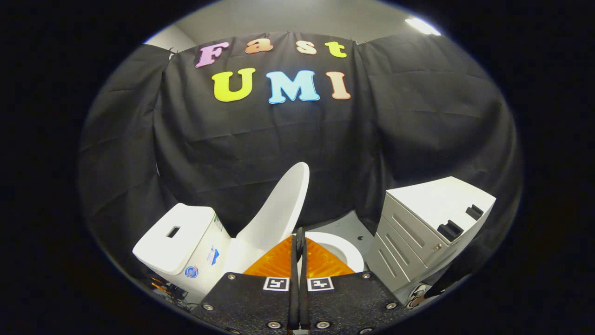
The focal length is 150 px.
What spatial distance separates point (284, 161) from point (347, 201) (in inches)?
28.09

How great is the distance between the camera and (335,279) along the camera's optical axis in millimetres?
64

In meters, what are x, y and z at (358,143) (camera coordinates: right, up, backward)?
(0.464, 0.283, -1.178)

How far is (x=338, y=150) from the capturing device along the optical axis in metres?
1.128

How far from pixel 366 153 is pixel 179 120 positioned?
1.472 metres

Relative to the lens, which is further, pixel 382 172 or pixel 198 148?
pixel 382 172

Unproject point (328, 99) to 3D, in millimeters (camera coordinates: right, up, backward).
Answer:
(202, 637, -1007)

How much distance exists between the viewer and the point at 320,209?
122.2 cm

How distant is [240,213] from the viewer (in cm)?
103.8

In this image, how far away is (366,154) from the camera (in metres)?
1.196

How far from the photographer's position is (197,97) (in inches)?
29.44

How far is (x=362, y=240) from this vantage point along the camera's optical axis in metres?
1.049

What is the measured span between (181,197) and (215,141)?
53.3 cm

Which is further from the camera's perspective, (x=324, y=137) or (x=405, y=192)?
(x=324, y=137)

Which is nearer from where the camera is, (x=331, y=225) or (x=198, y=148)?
(x=198, y=148)

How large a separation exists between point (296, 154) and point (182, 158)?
812 millimetres

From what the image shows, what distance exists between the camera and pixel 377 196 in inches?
49.15

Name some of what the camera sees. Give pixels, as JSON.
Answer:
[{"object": "white tank", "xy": [179, 237]}, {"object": "white toilet lid", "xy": [281, 209]}, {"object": "white drawer cabinet", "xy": [433, 227]}]
